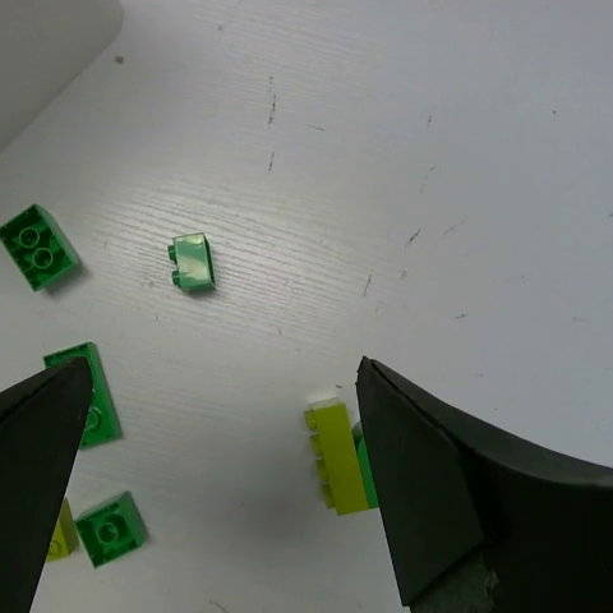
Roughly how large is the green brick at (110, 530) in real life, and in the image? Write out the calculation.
Real size ≈ 3.7 cm
Edge pixels: (83, 544), (140, 516)
Size in pixels = √((140 - 83)² + (544 - 516)²) = 64 px
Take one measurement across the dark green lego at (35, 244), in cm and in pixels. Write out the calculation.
Real size ≈ 4.6 cm
Edge pixels: (17, 216), (58, 278)
Size in pixels = √((58 - 17)² + (278 - 216)²) = 74 px
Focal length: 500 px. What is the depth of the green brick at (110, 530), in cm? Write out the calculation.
Distance = focal length · real size / size in pixels = 500 · 3.7 / 64 = 28.9 cm
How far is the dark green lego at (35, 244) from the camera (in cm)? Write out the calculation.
Distance = focal length · real size / size in pixels = 500 · 4.6 / 74 = 31.1 cm
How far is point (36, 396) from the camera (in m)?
0.111
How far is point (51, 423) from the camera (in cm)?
12.0
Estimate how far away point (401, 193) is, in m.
0.332
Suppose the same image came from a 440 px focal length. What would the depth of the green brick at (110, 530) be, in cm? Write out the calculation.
Distance = focal length · real size / size in pixels = 440 · 3.7 / 64 = 25.4 cm
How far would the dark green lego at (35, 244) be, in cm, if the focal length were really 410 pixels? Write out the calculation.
Distance = focal length · real size / size in pixels = 410 · 4.6 / 74 = 25.5 cm
